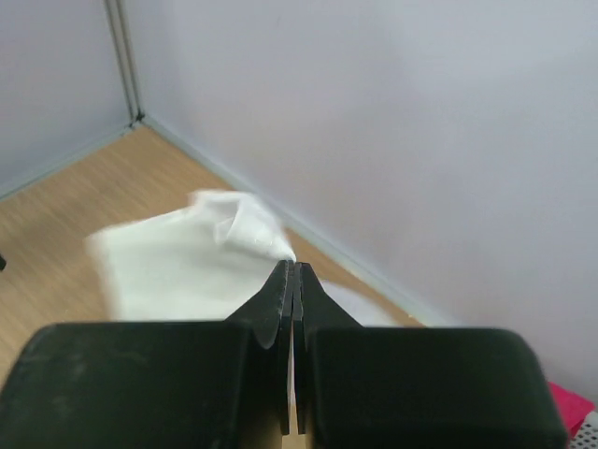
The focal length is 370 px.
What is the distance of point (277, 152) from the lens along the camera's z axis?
730 mm

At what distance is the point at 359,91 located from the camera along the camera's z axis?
542mm

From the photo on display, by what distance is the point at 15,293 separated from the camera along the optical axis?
2.014ft

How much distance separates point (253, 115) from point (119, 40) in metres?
0.366

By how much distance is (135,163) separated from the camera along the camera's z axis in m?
0.827

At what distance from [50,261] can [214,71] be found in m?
0.463

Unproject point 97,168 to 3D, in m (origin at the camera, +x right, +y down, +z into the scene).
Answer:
(-0.446, -0.121, 0.798)

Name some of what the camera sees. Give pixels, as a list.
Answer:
- white t-shirt [188, 267]

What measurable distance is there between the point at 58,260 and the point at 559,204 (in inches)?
31.73

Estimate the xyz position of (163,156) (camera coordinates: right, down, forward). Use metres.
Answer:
(-0.320, -0.158, 0.855)

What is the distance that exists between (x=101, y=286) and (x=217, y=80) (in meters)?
0.440

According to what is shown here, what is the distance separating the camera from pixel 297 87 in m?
0.605

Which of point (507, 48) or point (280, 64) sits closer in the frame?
point (507, 48)

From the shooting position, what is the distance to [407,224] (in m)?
0.640

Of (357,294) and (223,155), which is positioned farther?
(223,155)

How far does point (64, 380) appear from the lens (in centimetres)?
3.1

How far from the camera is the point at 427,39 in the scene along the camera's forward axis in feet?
1.459

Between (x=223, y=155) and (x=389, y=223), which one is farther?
(x=223, y=155)
